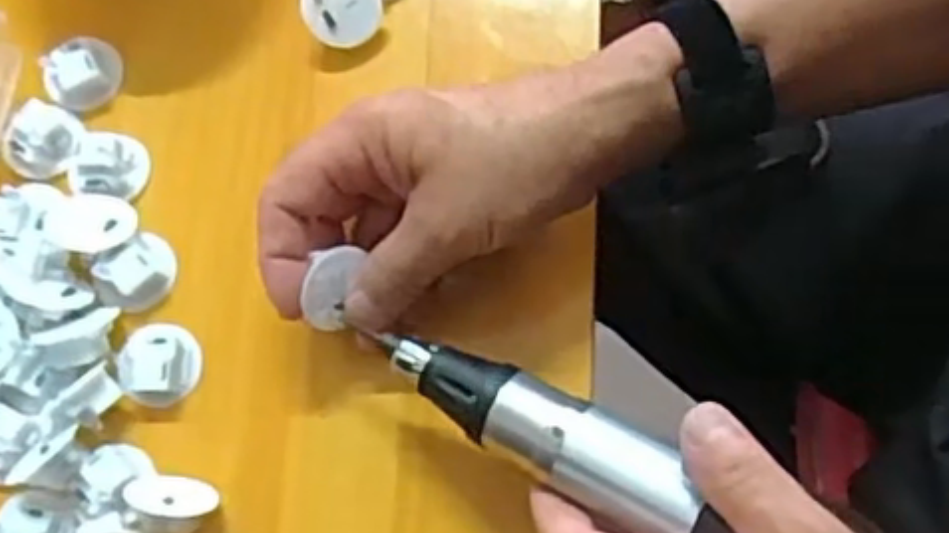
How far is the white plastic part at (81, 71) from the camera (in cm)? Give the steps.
Edge pixels: (40, 76), (123, 76)
True size ≈ 3.6 cm
Size in the image = 123 − 40 = 83 px
Focal length ≈ 1130 px
Depth = focal length × true size ÷ size in the image = 1130 × 3.6 ÷ 83 = 49.0 cm
